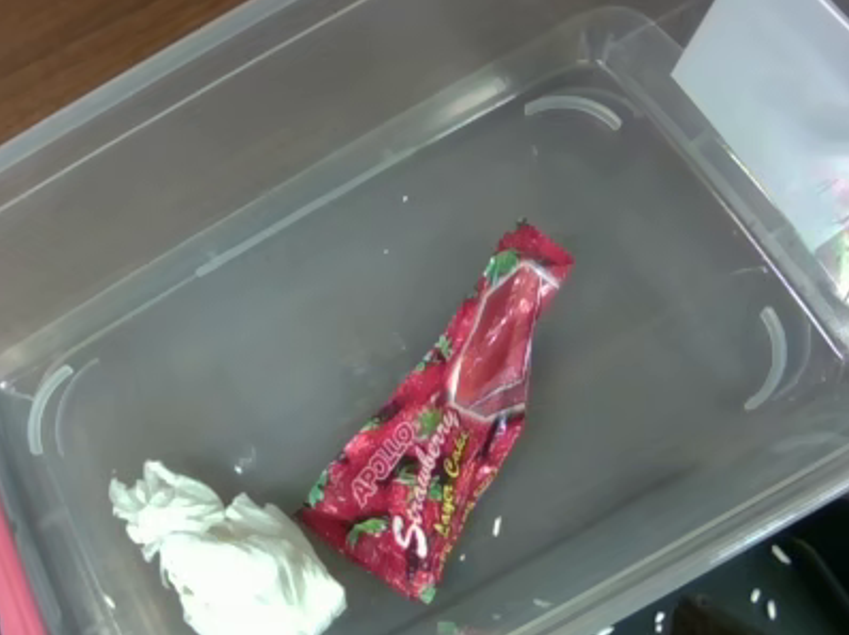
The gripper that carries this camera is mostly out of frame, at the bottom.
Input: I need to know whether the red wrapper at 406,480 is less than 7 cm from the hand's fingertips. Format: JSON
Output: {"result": false}
